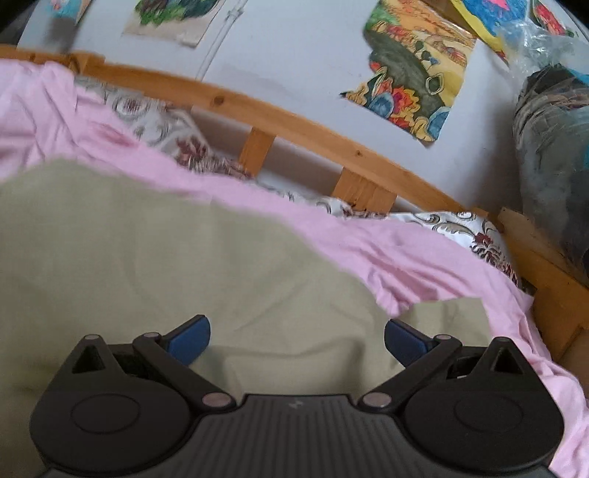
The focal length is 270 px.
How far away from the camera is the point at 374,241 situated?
360 millimetres

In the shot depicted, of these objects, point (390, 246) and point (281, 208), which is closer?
point (390, 246)

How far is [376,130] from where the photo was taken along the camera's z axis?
1.746 feet

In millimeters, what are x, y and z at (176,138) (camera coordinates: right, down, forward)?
(-221, -212, 425)

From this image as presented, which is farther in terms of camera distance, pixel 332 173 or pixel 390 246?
pixel 332 173

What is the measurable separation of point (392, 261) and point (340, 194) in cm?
23.3

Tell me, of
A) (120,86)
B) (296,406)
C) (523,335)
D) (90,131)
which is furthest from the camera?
(120,86)

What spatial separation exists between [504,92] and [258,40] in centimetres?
62.9

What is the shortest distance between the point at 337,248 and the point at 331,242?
0.012 metres

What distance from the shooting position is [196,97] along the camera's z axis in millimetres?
446

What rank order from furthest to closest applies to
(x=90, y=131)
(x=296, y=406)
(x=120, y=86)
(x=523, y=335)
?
(x=120, y=86) > (x=90, y=131) > (x=523, y=335) > (x=296, y=406)

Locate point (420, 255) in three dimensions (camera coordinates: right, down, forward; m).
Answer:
(0.161, 0.001, 0.335)

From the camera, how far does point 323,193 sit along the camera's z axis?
0.541 meters

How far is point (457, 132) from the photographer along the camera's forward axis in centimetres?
52.0

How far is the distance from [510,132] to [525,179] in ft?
0.781

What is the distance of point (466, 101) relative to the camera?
48.8cm

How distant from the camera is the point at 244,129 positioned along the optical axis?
48.9 centimetres

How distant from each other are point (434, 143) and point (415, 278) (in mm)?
410

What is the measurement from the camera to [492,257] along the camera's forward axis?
35.1 centimetres

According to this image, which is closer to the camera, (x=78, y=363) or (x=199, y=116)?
(x=78, y=363)

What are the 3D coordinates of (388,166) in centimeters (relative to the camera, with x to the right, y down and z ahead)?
(17.3, -17.2, 48.9)

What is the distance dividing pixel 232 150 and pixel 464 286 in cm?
47.0

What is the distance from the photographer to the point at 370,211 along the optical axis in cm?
52.3
